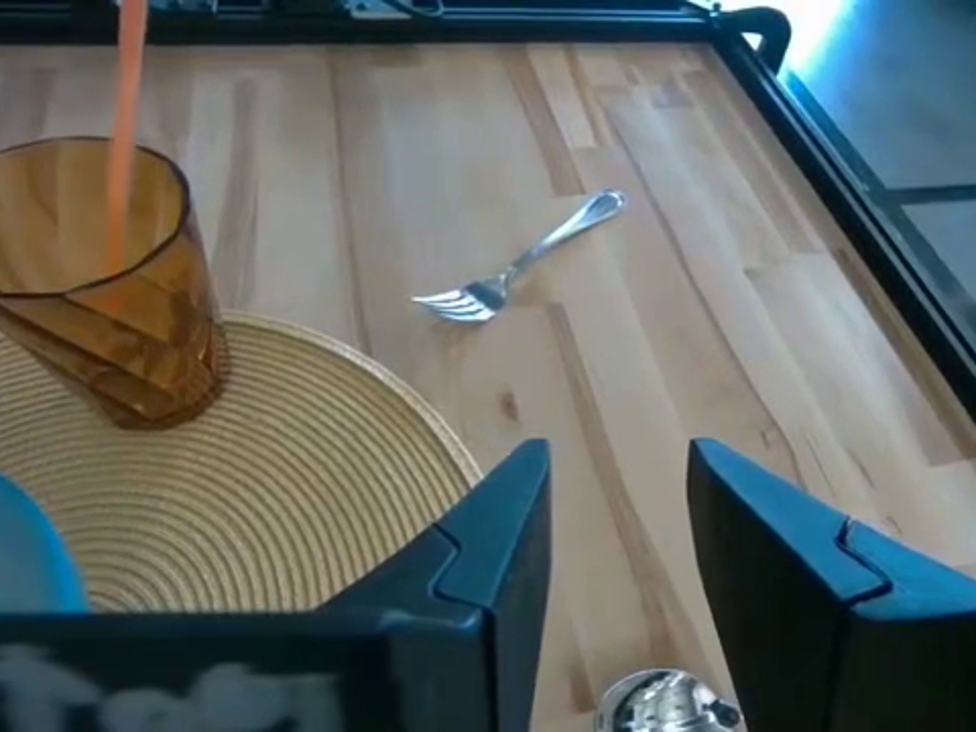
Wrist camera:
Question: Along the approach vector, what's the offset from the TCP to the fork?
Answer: 0.288m.

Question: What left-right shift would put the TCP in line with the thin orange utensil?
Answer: Left: 0.203m.

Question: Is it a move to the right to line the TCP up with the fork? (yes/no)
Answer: No.

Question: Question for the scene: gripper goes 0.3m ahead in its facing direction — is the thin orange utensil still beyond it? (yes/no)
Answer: No.

